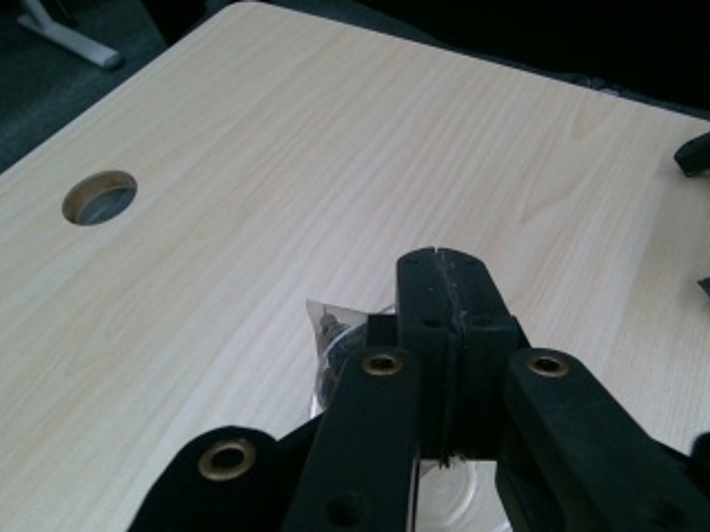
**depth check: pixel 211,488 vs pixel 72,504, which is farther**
pixel 72,504

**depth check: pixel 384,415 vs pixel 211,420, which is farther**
pixel 211,420

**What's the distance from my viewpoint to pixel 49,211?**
0.341 m

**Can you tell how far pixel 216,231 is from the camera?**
0.312 m

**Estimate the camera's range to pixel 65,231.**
0.328 m

